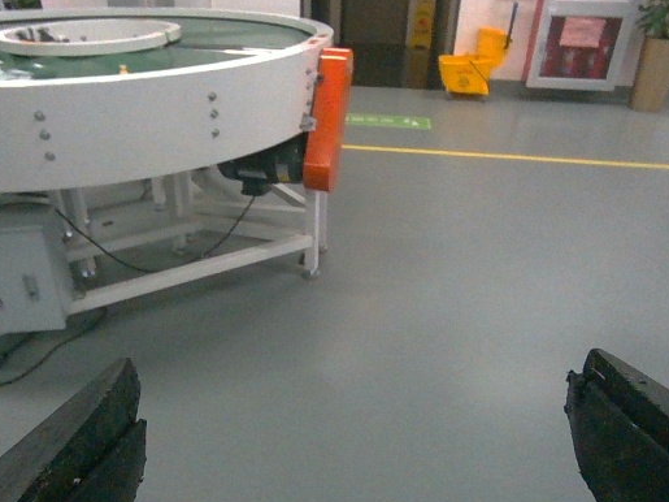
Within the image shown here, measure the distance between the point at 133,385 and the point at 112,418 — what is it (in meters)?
0.01

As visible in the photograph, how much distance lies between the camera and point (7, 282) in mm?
1316

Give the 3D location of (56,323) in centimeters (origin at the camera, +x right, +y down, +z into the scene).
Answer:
(-76.1, 19.8, 140.6)

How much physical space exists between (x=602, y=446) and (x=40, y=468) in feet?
0.29

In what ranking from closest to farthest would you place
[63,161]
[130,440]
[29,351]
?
1. [130,440]
2. [63,161]
3. [29,351]

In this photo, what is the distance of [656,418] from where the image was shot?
0.08 metres

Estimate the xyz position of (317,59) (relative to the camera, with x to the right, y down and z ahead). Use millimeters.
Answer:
(-50, -569, 1562)

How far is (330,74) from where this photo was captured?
1.56 metres

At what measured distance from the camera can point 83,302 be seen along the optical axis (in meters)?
1.50

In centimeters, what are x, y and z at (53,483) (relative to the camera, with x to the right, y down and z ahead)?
(-3.8, 3.1, 6.8)

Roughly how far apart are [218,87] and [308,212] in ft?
2.17

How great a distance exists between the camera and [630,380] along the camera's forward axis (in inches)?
3.51

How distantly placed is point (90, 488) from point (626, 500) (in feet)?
0.28

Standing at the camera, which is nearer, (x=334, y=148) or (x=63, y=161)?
(x=63, y=161)

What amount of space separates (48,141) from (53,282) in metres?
0.42

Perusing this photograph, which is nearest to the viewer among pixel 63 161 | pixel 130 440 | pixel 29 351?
pixel 130 440

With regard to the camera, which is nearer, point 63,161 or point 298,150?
point 63,161

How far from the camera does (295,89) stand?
1.47 metres

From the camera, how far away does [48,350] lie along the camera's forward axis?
5.107 ft

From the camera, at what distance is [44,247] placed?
1.30 m

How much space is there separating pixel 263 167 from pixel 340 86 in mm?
336

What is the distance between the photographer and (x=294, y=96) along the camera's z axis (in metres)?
1.48

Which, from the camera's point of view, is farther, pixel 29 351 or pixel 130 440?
pixel 29 351
